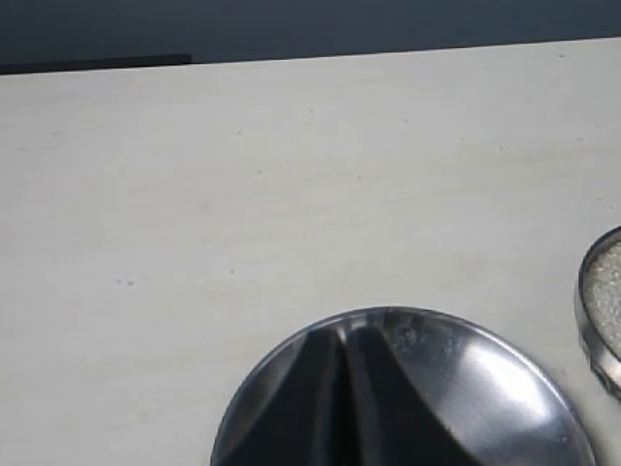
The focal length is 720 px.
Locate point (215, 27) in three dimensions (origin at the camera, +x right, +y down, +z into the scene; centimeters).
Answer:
(-12.3, -26.8, 92.7)

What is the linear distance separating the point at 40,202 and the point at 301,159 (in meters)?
0.199

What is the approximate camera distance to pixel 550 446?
38.9 cm

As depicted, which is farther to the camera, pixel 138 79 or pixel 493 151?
pixel 138 79

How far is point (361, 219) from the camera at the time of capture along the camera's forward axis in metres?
0.527

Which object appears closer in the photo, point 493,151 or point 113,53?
point 493,151

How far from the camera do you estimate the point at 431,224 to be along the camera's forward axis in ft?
1.716

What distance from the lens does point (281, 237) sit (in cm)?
51.6

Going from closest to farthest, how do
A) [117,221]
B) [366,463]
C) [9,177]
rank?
[366,463], [117,221], [9,177]

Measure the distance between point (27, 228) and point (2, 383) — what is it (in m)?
0.129

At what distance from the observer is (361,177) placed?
561 mm

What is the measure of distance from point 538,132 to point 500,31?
0.435 meters

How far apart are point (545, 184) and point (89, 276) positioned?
0.342 meters

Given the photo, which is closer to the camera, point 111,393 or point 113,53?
point 111,393

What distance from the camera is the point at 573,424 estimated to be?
393 millimetres

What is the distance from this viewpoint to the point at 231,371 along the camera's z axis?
1.442 feet

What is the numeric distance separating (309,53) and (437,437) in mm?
927

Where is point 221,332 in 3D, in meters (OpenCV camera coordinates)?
(-0.056, 0.062, 0.459)

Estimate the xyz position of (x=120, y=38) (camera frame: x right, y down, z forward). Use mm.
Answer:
(-244, -250, 925)

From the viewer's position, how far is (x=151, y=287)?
0.486 metres

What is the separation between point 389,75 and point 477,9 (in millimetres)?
364

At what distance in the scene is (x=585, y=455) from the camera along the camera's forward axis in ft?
1.257

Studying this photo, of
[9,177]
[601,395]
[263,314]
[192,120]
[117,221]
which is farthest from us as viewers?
[192,120]
